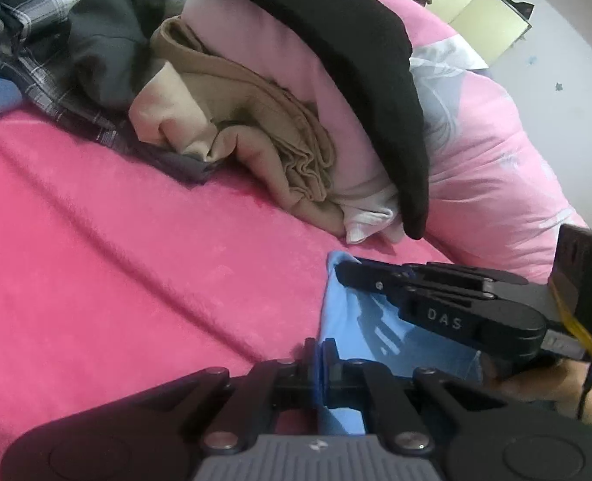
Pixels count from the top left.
As far as I can tell, the pink bedspread at (98,243) is 0.121 m from the camera.
As far as I can tell, the spot at pixel (380,201) is 0.261 m from the camera.
As far as I can tell, the spot at pixel (96,160) is 0.154 m from the camera.
As far as I can tell, the spot at pixel (252,114) is 0.228 m from the camera.
As far as I can tell, the spot at pixel (373,171) is 0.249 m from the camera.
As far as I can tell, the spot at pixel (313,260) is 0.222 m from the camera.
